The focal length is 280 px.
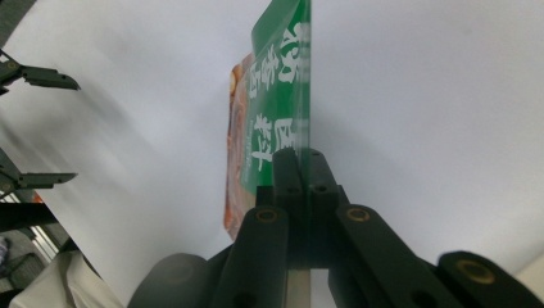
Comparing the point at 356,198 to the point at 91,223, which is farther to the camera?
the point at 91,223

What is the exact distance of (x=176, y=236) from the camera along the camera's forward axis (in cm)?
30.0

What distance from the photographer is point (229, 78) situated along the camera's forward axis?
0.279m

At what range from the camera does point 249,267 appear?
55 mm

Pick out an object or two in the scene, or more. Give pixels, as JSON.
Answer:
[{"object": "pouch", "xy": [281, 109]}]

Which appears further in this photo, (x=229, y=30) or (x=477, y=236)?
(x=229, y=30)

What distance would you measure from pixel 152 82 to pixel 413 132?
267mm

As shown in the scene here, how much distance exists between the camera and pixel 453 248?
235 millimetres

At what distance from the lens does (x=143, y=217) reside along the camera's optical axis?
1.018ft

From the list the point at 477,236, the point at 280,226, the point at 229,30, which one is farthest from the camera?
the point at 229,30

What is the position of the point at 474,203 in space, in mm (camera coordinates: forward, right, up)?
(231, 169, -42)

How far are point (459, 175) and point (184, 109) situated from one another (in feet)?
0.870

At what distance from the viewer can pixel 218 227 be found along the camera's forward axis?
28.7cm

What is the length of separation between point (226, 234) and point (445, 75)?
0.249 m

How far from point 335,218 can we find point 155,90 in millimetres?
282

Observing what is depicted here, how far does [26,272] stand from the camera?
4.335 ft

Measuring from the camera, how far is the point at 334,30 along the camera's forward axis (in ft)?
0.836

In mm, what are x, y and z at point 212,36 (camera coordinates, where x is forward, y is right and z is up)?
(282, -60, 119)
